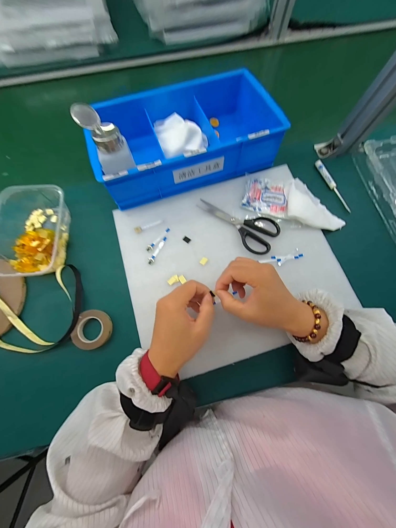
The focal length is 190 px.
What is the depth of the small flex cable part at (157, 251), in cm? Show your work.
Opposite edges: (165, 236), (149, 264)
Real size across the line of sight ≈ 6.2 cm
Size in pixels = √((165 − 149)² + (264 − 236)²) = 32 px
Distance from the camera = focal length × real size ÷ size in pixels = 190 × 6.2 ÷ 32 = 36.8 cm
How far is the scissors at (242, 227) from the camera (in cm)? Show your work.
Opposite edges: (199, 206), (280, 229)
Real size across the line of sight ≈ 16.2 cm
Size in pixels = √((280 − 199)² + (229 − 206)²) = 84 px
Distance from the camera = focal length × real size ÷ size in pixels = 190 × 16.2 ÷ 84 = 36.6 cm
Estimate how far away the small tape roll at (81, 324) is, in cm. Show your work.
Opposite edges: (71, 333), (112, 333)
Real size across the line of sight ≈ 6.9 cm
Size in pixels = 112 − 71 = 41 px
Distance from the camera = focal length × real size ÷ size in pixels = 190 × 6.9 ÷ 41 = 32.0 cm
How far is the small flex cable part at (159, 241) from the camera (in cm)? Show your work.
Opposite edges: (146, 251), (170, 229)
Real size across the line of sight ≈ 6.0 cm
Size in pixels = √((170 − 146)² + (251 − 229)²) = 33 px
Distance from the camera = focal length × real size ÷ size in pixels = 190 × 6.0 ÷ 33 = 34.5 cm
